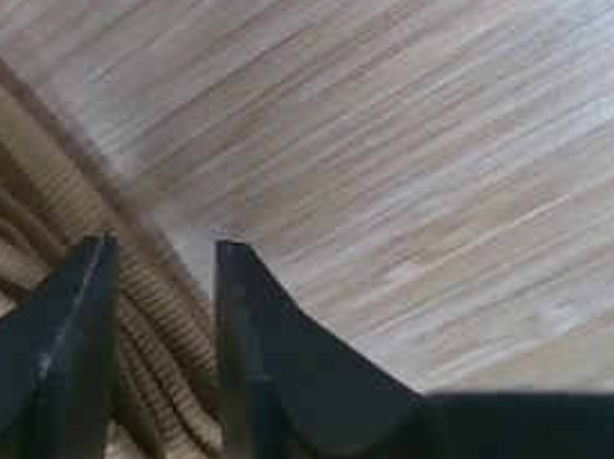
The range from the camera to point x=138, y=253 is 156mm.
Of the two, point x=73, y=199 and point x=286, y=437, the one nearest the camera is point x=286, y=437.
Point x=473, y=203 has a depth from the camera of 150mm.
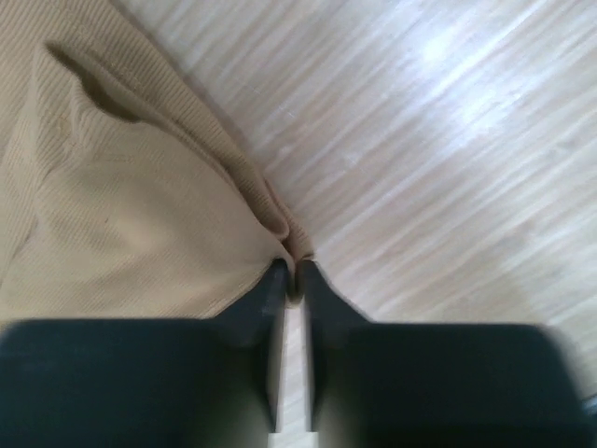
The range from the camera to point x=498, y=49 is 127mm.
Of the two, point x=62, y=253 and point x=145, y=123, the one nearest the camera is point x=145, y=123.
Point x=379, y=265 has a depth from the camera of 168mm.
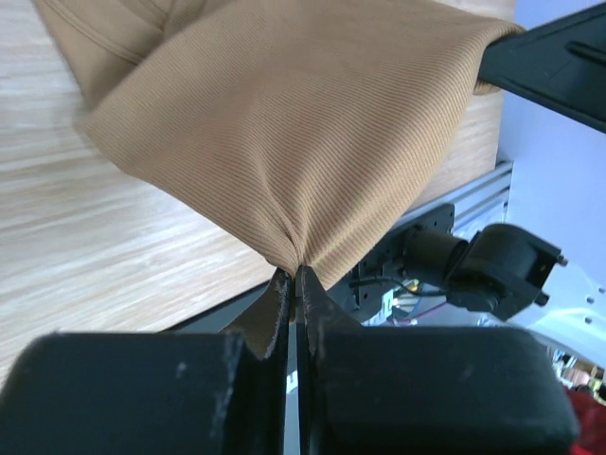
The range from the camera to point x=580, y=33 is 150mm.
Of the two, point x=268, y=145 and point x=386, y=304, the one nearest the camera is point x=268, y=145.
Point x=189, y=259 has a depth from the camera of 265mm.
